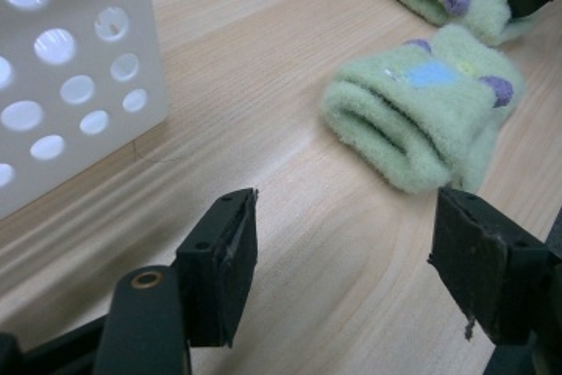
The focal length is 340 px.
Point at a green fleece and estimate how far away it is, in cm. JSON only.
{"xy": [420, 100], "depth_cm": 14.1}
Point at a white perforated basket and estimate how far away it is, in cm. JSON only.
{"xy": [77, 89], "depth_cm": 9.6}
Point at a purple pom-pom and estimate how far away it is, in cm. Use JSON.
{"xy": [500, 85], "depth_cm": 16.1}
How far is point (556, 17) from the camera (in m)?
0.272
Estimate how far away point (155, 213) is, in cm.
12.3
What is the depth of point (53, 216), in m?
0.114
